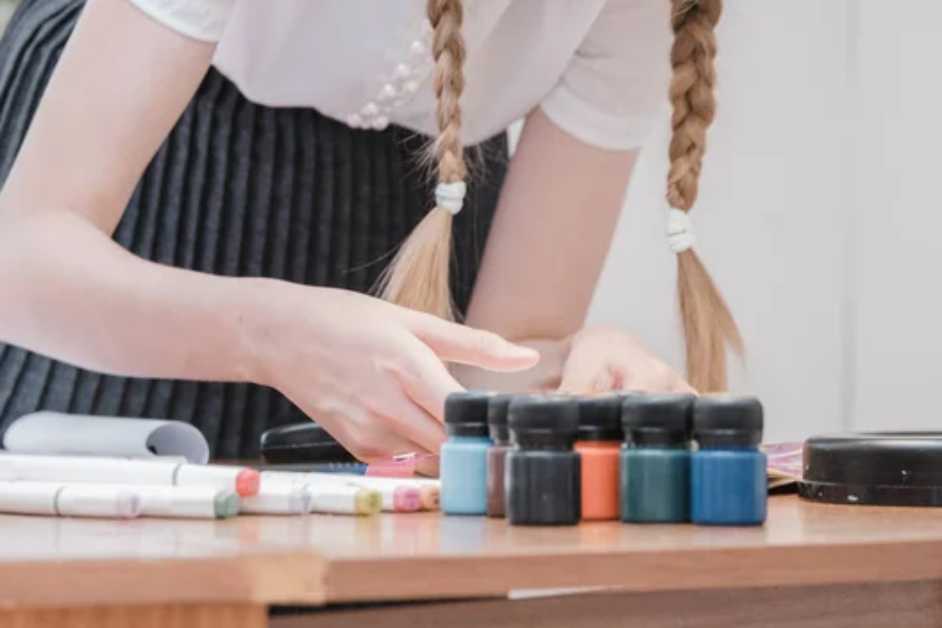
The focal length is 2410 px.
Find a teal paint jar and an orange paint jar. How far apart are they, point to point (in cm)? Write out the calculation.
Teal paint jar: at (656, 458), depth ≈ 107.7 cm
Orange paint jar: at (599, 457), depth ≈ 109.5 cm
Difference in the image plane ≈ 2.4 cm
Depth difference = 109.5 - 107.7 = 1.8 cm
Straight-line distance = sqrt(difference in the image plane^2 + depth difference^2) = sqrt(2.4^2 + 1.8^2) = 3.0 cm
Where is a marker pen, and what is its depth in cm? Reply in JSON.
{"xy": [109, 473], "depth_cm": 115.6}
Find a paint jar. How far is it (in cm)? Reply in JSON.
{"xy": [728, 462], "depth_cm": 106.9}
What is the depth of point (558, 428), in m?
1.069
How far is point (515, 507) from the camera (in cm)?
106.2
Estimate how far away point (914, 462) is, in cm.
118.4
